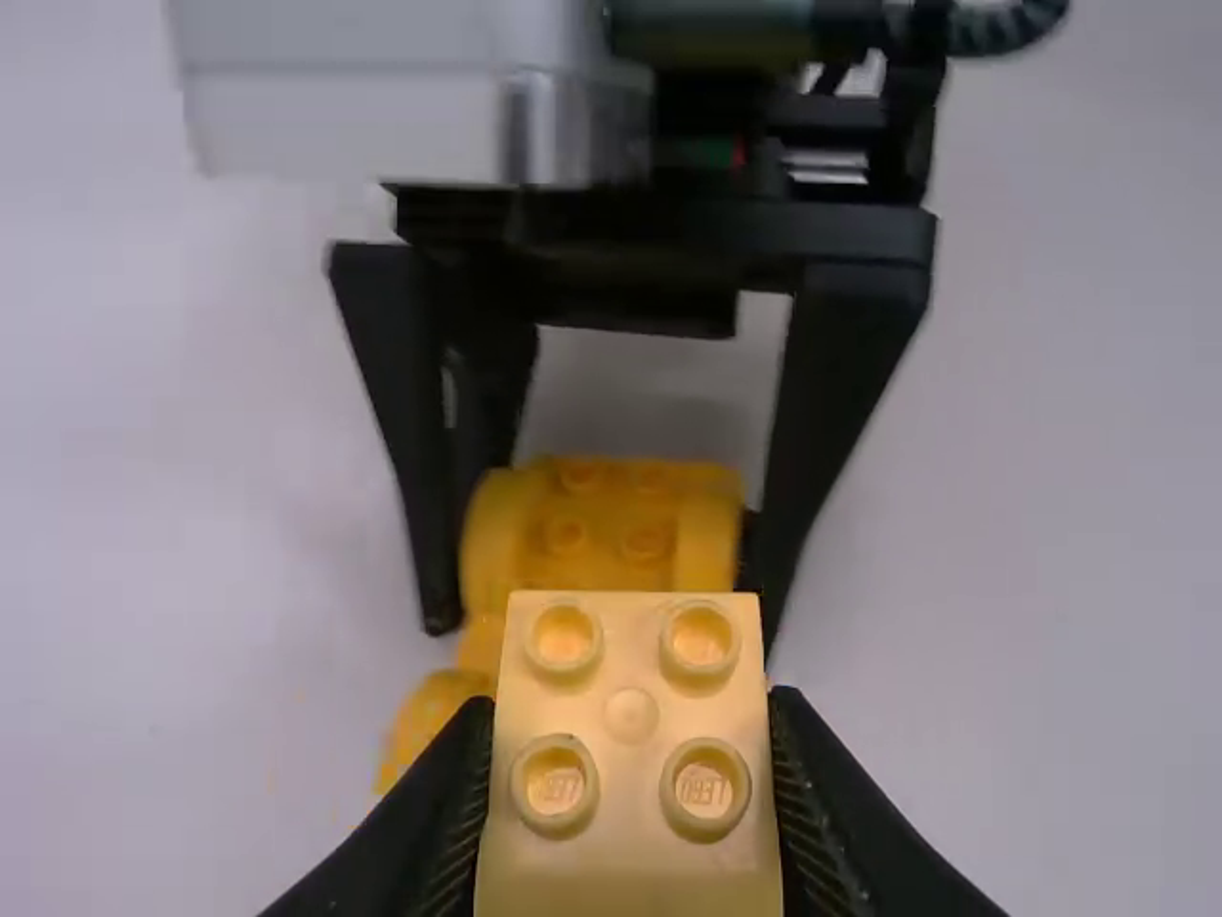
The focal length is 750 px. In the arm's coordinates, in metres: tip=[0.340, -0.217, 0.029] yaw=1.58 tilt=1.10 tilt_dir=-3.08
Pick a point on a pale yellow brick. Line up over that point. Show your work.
Pale yellow brick: at (631, 717)
Going straight down, the gripper lands at: (631, 736)
Offset right in the image ≈ 0.000 m
Offset up in the image ≈ 0.002 m
Image right, in the arm's axes = (cos(yaw), sin(yaw)) = (cos(1.58), sin(1.58)) = (-0.009, 1.000)
Image up, in the arm's axes = (-sin(yaw), cos(yaw)) = (-1.000, -0.009)
Move = offset right × image right + offset up × image up = 0.000 × (-0.009, 1.000) + 0.002 × (-1.000, -0.009) = (-0.002, 0.000) m
New position = tip + move = (0.340, -0.217) + (-0.002, 0.000) = (0.338, -0.217) m
Length of the move = √((-0.002)² + 0.000²) = 0.002 m
Lined up to begin with (within 0.02 m)? 0.002 < 0.02, so yes
